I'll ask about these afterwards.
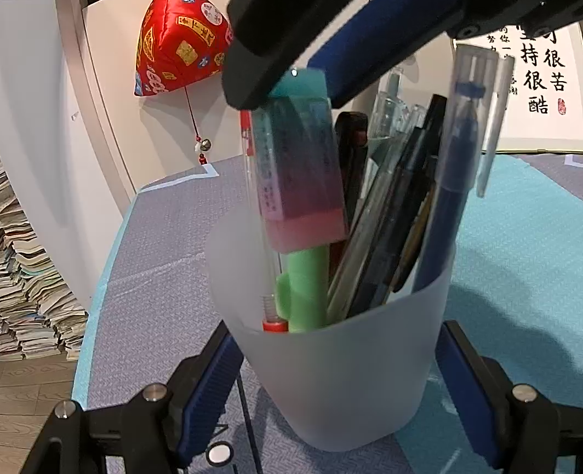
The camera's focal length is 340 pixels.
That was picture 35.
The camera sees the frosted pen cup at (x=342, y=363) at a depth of three inches.
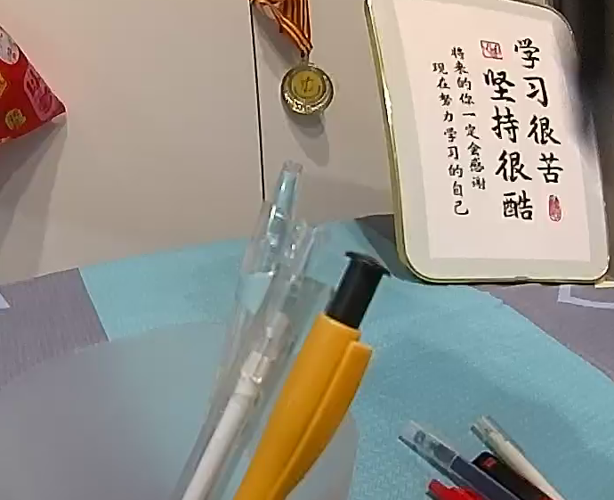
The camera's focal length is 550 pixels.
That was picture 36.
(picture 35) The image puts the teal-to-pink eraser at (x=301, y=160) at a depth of three inches.
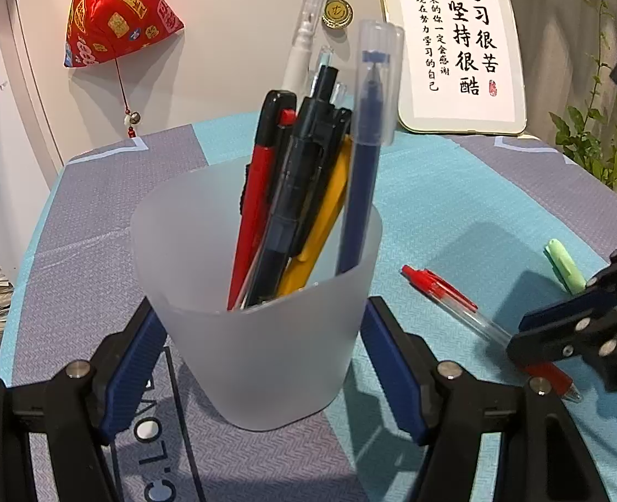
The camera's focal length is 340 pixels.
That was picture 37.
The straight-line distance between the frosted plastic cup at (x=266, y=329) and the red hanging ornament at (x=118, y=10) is eighteen inches.
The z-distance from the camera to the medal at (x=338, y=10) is twenty inches.
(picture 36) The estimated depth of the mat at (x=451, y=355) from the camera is twelve inches.
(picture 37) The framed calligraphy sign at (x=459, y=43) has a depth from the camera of twelve inches.
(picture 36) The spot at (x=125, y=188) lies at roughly twenty-four inches from the camera.
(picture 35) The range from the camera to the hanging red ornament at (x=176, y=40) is fourteen inches.
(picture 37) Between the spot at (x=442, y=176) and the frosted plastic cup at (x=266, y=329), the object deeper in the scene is the spot at (x=442, y=176).
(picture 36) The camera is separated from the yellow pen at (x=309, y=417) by four inches.
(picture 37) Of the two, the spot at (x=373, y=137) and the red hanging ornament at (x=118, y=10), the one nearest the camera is the spot at (x=373, y=137).
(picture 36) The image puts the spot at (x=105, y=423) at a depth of four inches.
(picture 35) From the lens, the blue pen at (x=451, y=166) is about three inches away.
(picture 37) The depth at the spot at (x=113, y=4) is eleven inches.
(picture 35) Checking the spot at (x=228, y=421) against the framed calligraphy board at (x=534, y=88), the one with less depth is the spot at (x=228, y=421).
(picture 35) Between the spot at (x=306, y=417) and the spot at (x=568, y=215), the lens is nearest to the spot at (x=306, y=417).
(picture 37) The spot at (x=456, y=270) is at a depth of eight inches.
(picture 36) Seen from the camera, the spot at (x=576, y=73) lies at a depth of seventeen inches.
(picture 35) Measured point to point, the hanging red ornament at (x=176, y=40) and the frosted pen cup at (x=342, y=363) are seventeen inches apart.
